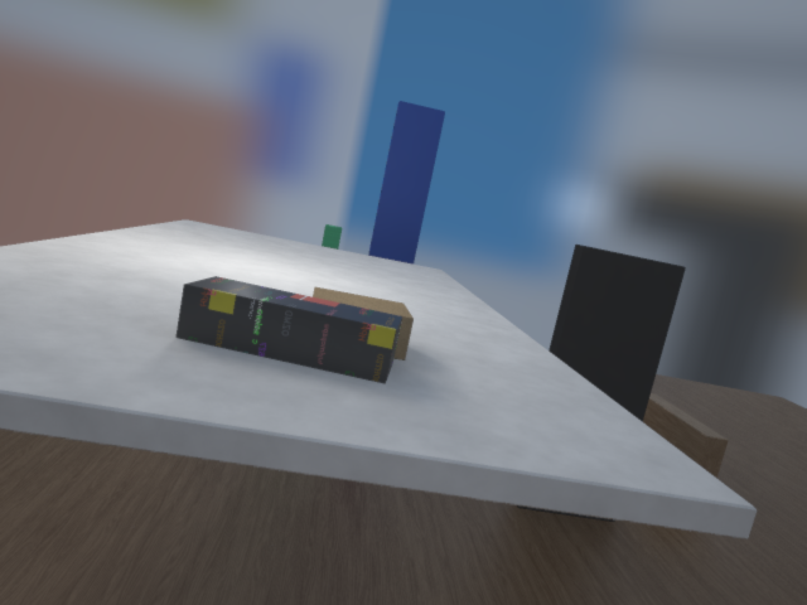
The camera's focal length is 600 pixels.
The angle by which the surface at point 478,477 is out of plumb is 0°.
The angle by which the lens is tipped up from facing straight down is 81°.
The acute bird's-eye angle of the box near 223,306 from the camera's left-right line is 4°.
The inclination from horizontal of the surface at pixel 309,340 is 90°.
